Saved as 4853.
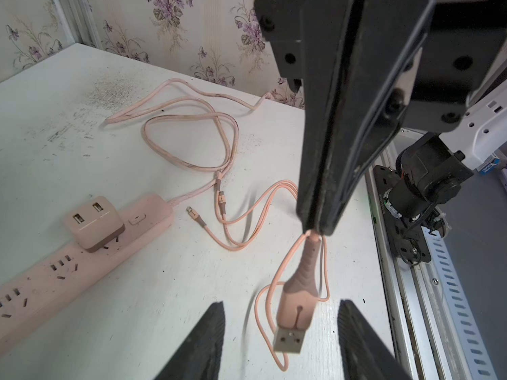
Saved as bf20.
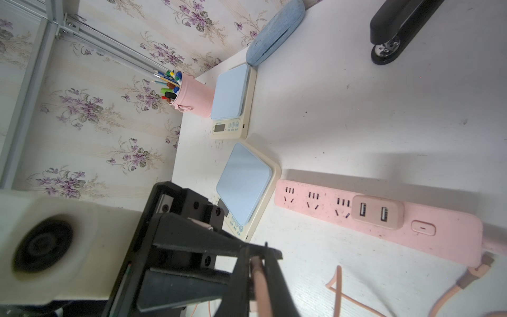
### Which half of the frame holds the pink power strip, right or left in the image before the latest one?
left

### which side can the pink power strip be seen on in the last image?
right

